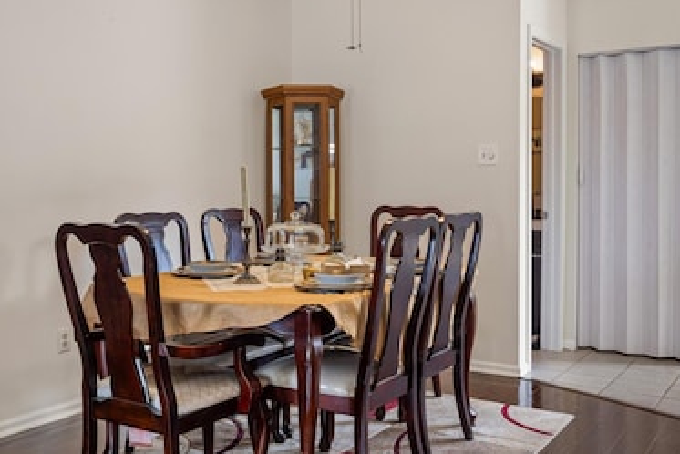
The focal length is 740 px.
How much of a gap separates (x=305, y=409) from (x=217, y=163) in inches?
96.5

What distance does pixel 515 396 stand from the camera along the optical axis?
392 centimetres

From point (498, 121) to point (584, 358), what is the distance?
169 cm

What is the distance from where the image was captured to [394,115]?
4681 mm

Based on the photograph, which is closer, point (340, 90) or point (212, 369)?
point (212, 369)

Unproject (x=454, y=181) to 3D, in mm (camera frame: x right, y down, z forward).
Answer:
(690, -278, 4478)

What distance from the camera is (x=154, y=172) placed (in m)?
4.03

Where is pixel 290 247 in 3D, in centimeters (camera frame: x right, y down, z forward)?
(-22, 9, 325)

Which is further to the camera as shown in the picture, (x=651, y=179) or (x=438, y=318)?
(x=651, y=179)

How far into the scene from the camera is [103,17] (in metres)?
3.68

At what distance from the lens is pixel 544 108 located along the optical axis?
5.03 metres

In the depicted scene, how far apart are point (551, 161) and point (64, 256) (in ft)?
11.7

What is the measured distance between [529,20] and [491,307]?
66.8 inches

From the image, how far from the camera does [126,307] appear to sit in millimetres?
2216

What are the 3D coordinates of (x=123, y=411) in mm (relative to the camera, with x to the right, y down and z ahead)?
(-702, 593, 2380)

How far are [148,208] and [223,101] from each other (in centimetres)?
91

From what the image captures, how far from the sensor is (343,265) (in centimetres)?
286

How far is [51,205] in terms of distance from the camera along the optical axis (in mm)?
3455

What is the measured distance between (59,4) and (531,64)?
291cm

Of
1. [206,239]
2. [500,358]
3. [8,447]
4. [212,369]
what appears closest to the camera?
[212,369]

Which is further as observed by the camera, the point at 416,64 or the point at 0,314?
the point at 416,64

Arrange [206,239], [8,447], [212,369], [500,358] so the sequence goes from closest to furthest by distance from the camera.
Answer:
[212,369] < [8,447] < [206,239] < [500,358]

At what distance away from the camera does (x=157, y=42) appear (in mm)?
4013
